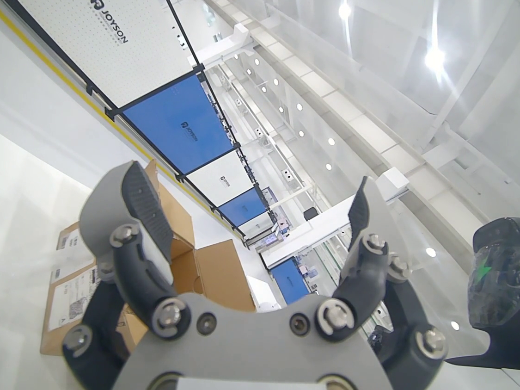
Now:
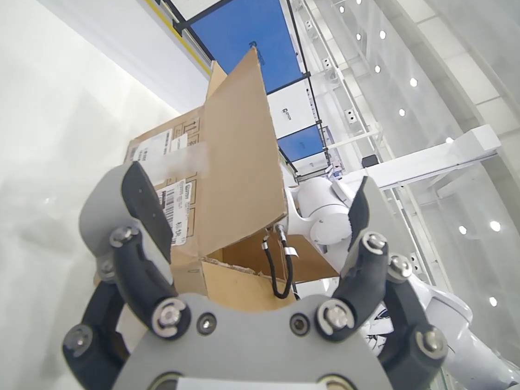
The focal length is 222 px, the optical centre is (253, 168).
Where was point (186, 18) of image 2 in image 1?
[118, 106]
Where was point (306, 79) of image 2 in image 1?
[237, 149]
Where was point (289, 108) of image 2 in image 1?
[226, 175]
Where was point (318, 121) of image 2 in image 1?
[255, 184]
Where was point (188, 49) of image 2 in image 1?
[121, 132]
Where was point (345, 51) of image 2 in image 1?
[272, 121]
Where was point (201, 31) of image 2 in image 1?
[134, 116]
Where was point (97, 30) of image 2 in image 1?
[27, 122]
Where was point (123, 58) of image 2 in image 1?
[53, 145]
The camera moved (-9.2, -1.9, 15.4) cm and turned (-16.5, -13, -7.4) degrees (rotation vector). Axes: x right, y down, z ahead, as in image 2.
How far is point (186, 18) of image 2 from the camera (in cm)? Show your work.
In image 1: (118, 106)
Lens distortion: small
Without the rotation = (118, 106) rotated by (16.5, 13, 7.4) degrees = (180, 25)
Disparity in y = 25 - 18 = 7 px, too small to triangulate
Depth by eye ≈ 226.3 cm
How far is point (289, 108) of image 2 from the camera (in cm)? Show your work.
In image 1: (226, 175)
Lens distortion: small
Without the rotation = (226, 175) rotated by (16.5, 13, 7.4) degrees = (280, 109)
Disparity in x = 280 - 289 = -9 px, too small to triangulate
Depth by eye ≈ 384.9 cm
